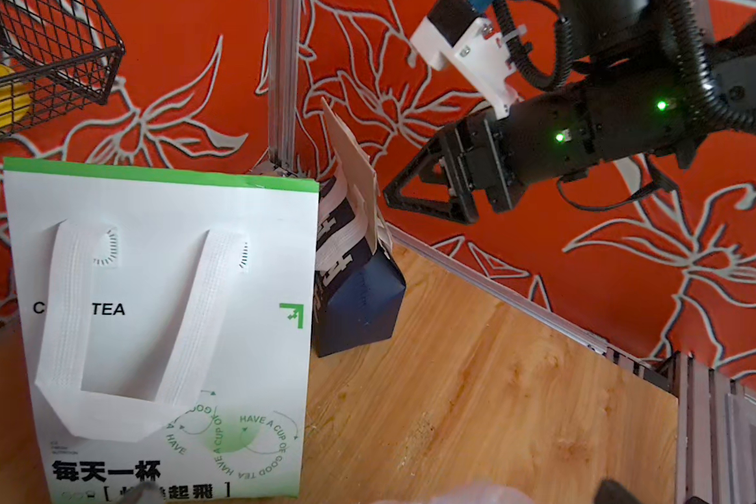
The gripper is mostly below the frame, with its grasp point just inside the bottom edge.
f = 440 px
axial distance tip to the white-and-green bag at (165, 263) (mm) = 208
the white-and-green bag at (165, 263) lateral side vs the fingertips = left
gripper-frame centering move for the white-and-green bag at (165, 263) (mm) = 149 to the left and 55 down
